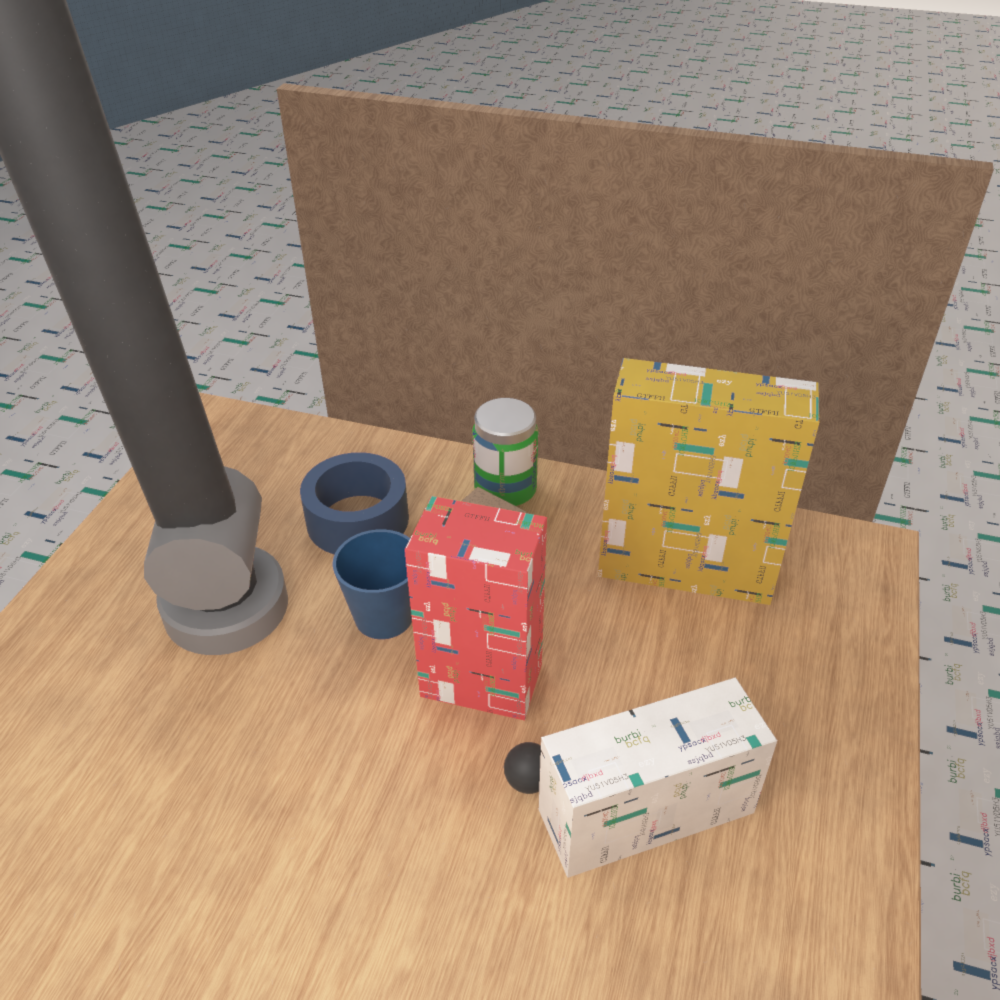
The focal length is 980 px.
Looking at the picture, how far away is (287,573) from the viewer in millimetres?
965

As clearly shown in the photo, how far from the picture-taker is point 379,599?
2.792ft

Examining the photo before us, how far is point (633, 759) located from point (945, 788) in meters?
1.066

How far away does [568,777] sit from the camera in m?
0.682

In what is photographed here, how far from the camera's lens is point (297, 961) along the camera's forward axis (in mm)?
689

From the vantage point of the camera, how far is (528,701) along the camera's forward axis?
2.745 ft

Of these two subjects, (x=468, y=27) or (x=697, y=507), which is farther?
(x=468, y=27)

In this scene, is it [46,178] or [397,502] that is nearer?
[46,178]

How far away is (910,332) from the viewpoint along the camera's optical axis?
3.944 feet

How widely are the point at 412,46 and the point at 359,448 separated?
353.5 cm

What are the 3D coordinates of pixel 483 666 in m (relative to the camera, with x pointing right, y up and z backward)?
(-0.013, -0.136, -0.800)

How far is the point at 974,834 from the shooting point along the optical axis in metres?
1.474

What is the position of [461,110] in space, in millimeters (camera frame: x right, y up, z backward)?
(-47, 471, -1189)

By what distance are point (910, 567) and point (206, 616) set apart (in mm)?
672

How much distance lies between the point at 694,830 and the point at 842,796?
0.418 ft

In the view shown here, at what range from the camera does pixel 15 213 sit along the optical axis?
300.5 centimetres

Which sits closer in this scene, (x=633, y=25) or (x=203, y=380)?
(x=203, y=380)

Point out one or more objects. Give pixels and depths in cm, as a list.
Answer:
- box (652, 775): 68.2 cm
